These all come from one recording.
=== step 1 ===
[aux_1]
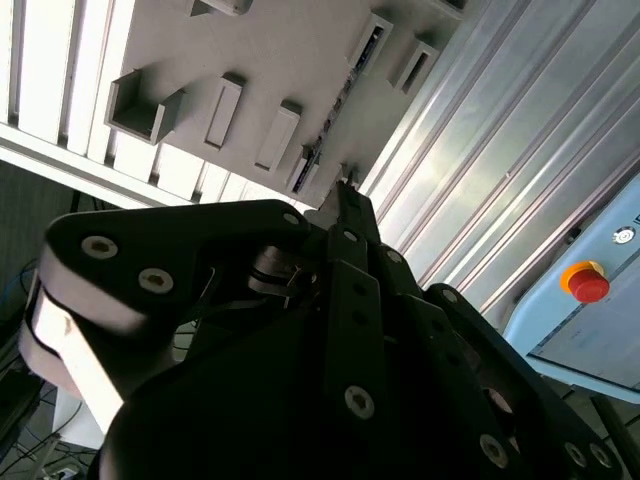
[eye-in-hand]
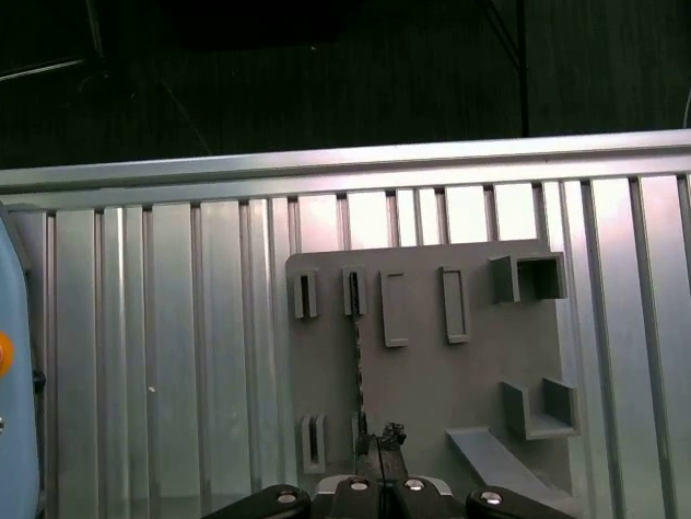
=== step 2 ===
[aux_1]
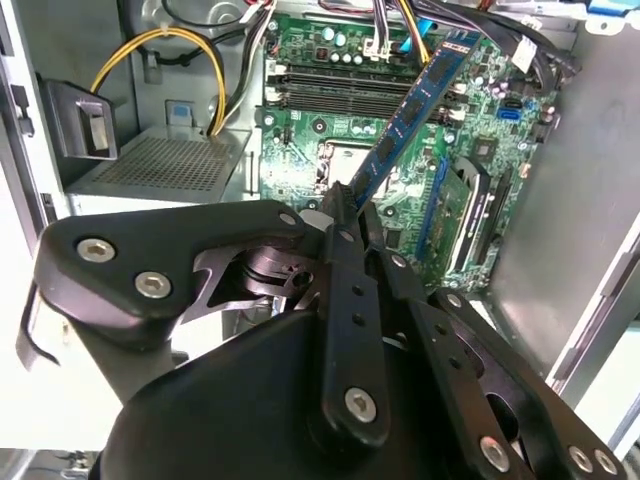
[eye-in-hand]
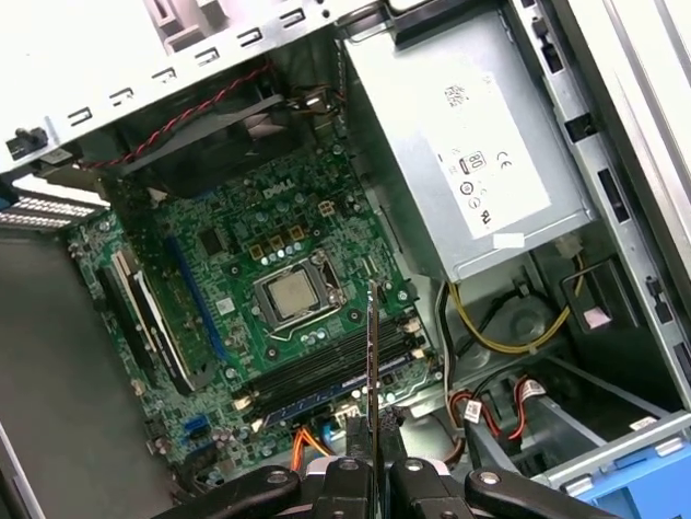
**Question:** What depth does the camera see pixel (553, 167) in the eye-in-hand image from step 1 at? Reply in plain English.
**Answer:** Somewhere near 35.2 centimetres.

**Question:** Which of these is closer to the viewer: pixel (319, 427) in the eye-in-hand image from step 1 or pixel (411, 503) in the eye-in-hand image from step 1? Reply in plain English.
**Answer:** Pixel (411, 503) in the eye-in-hand image from step 1 sits closer.

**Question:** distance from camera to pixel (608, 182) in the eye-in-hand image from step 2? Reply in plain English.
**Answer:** Roughly 20.6 centimetres.

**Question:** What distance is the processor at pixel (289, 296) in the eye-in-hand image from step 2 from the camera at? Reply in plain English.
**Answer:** Its depth is about 35.3 centimetres.

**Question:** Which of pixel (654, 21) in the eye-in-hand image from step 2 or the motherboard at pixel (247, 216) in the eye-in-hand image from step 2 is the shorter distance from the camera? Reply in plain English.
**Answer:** Pixel (654, 21) in the eye-in-hand image from step 2 is closer.

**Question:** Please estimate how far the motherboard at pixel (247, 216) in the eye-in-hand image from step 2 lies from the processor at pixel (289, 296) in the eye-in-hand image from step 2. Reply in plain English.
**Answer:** Approximately 7.5 centimetres.

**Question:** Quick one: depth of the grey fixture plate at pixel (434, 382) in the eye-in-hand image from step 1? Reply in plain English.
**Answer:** Around 33.0 centimetres.

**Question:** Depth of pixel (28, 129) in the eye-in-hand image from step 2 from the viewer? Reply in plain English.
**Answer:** Its depth is about 20.2 centimetres.

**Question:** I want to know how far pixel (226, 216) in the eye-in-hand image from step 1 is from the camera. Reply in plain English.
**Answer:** It's roughly 34.9 centimetres from the lens.

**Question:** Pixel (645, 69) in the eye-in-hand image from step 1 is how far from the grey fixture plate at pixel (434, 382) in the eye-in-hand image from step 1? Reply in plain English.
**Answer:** Close to 129.8 centimetres.

